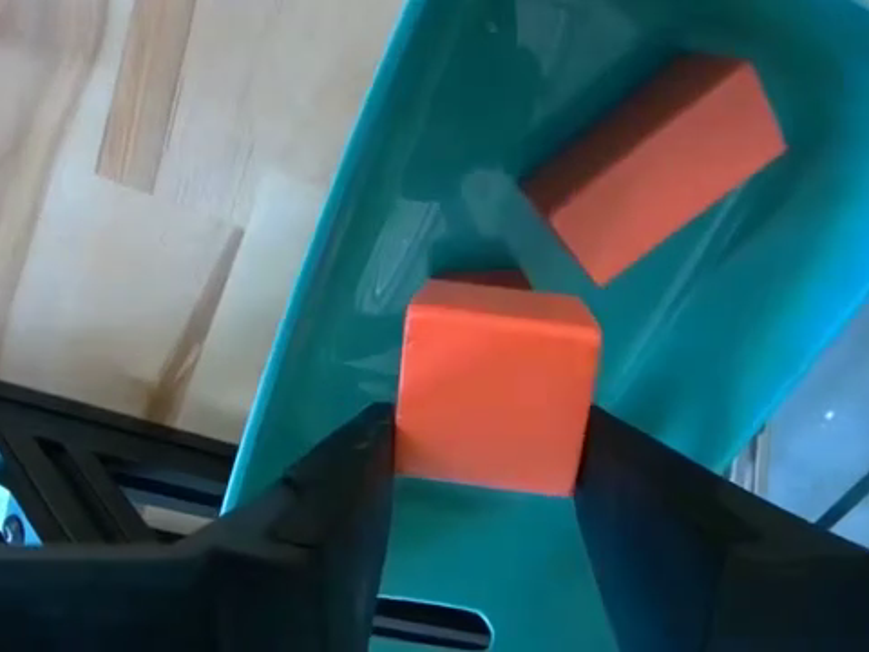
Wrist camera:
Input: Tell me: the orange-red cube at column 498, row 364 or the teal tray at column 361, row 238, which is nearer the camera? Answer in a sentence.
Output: In this photo, of the orange-red cube at column 498, row 364 and the teal tray at column 361, row 238, the one closer to the camera is the orange-red cube.
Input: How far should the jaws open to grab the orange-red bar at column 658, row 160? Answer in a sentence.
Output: The width across the orange-red bar at column 658, row 160 works out to 1.4 inches.
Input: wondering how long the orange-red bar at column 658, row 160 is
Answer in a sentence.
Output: The length of the orange-red bar at column 658, row 160 is about 2.4 inches.
